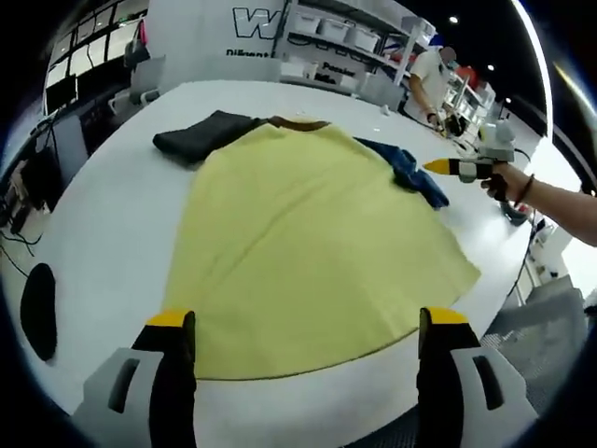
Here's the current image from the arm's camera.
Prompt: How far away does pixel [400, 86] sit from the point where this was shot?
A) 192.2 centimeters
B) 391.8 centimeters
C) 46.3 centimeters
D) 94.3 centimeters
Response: A)

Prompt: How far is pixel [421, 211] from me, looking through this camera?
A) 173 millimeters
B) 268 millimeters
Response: B)

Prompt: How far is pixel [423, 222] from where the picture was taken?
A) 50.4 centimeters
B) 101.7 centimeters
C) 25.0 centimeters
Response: C)

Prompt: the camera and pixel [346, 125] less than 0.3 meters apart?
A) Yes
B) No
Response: B)

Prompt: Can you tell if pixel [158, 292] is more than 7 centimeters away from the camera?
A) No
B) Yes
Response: B)

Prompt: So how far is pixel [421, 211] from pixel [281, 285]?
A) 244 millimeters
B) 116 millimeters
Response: A)

